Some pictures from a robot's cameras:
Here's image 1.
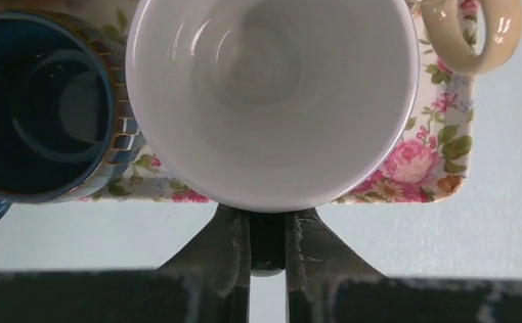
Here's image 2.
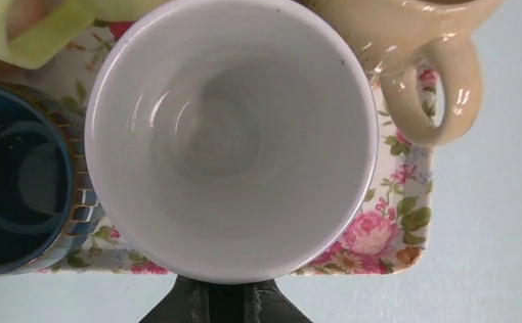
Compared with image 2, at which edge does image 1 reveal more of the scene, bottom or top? bottom
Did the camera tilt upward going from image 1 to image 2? yes
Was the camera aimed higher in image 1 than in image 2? no
